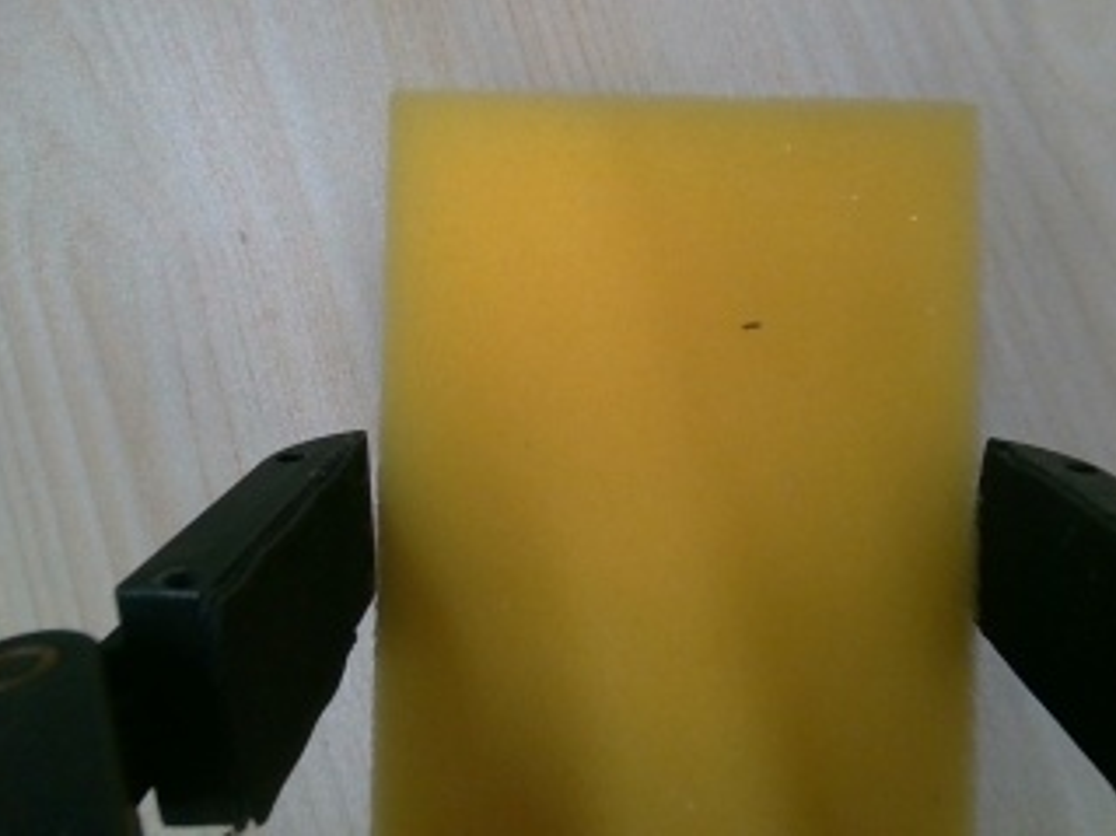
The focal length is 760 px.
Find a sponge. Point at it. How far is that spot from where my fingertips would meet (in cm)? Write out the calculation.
Where the fingertips would meet: pixel (653, 474), depth ≈ 11.2 cm
Sponge: pixel (676, 431), depth ≈ 7.5 cm
Forward = object depth - fingertip depth = 7.5 - 11.2 = -3.7 cm
Right of the fingertips ≈ -0.1 cm
Down from the fingertips ≈ -0.7 cm
Total distance = sqrt(forward^2 + right^2 + down^2) = sqrt((-3.7)^2 + (-0.1)^2 + (-0.7)^2) = 3.8 cm
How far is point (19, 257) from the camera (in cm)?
12.1
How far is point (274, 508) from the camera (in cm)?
7.2
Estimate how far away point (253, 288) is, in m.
0.121
